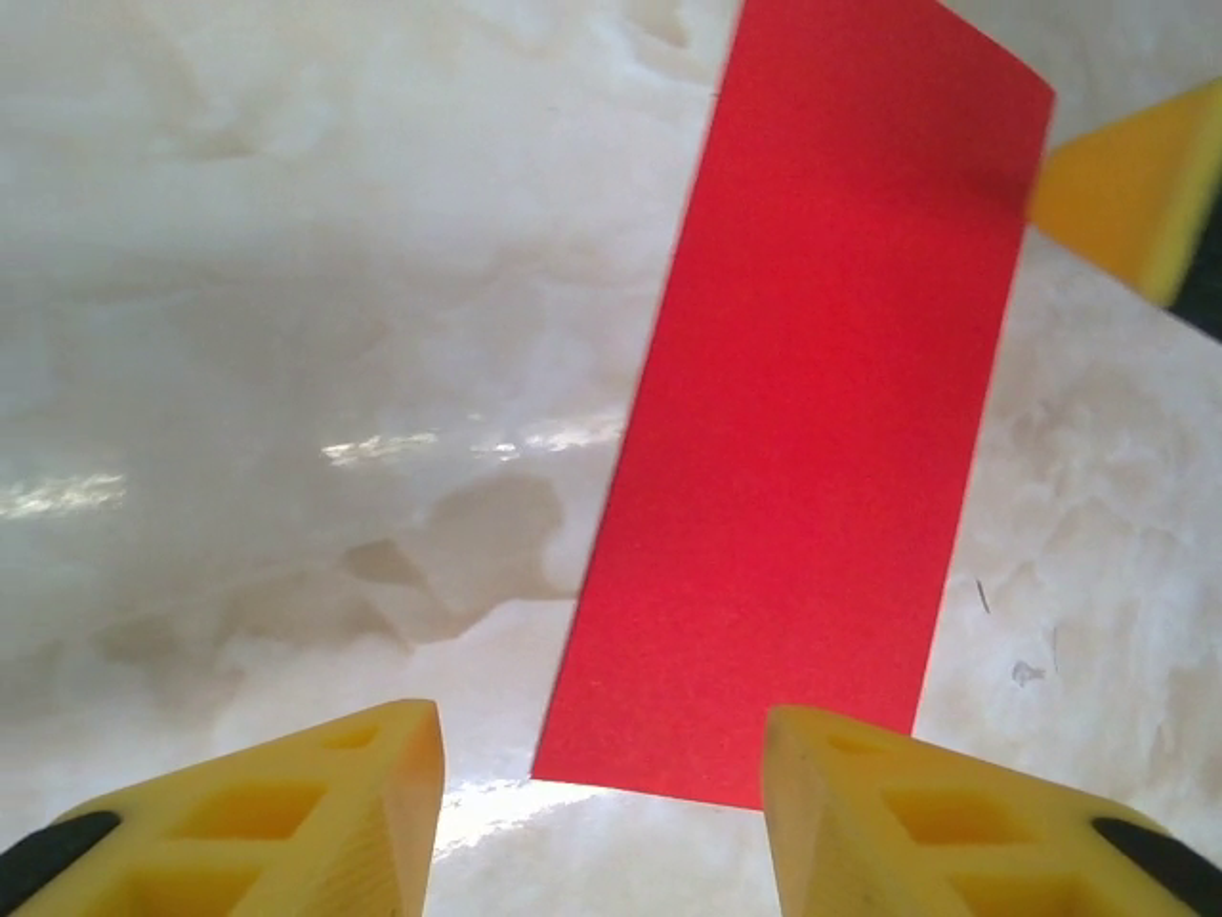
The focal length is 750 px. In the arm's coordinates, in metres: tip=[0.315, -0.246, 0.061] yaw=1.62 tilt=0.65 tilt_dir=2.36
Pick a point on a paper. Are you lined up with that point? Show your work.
Paper: pixel (802, 440)
Spot straight below the gripper: (473, 645)
Error right in the image ≈ 0.075 m
Error up in the image ≈ 0.036 m
Image right, in the arm's axes = (cos(yaw), sin(yaw)) = (cos(1.62), sin(1.62)) = (-0.049, 0.999)
Image up, in the arm's axes = (-sin(yaw), cos(yaw)) = (-0.999, -0.049)
Move = error right × image right + error up × image up = 0.075 × (-0.049, 0.999) + 0.036 × (-0.999, -0.049) = (-0.040, 0.073) m
Goal = tip + move = (0.315, -0.246) + (-0.040, 0.073) = (0.275, -0.173) m
Length of the move = √((-0.040)² + 0.073²) = 0.083 m
Lined up (within 0.02 m)? 0.083 ≥ 0.02, so no
